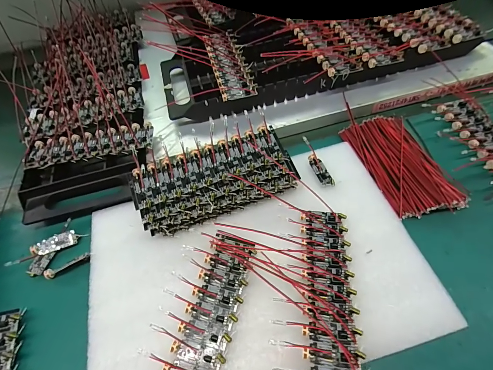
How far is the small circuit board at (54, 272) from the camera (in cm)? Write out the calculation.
Edge pixels: (43, 276), (90, 257)
Real span ≈ 5.2 cm
Span in pixels = √((90 - 43)² + (276 - 257)²) = 51 px
Focal length ≈ 290 px
Depth = focal length · real span / span in pixels = 290 · 5.2 / 51 = 29.6 cm
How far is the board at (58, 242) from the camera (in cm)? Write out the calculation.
Edge pixels: (29, 252), (79, 234)
Real span ≈ 5.8 cm
Span in pixels = √((79 - 29)² + (252 - 234)²) = 53 px
Depth = focal length · real span / span in pixels = 290 · 5.8 / 53 = 31.7 cm
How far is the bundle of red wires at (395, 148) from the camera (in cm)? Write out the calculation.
Edge pixels: (343, 93), (441, 209)
Real span ≈ 17.6 cm
Span in pixels = √((441 - 343)² + (209 - 93)²) = 152 px
Depth = focal length · real span / span in pixels = 290 · 17.6 / 152 = 33.6 cm
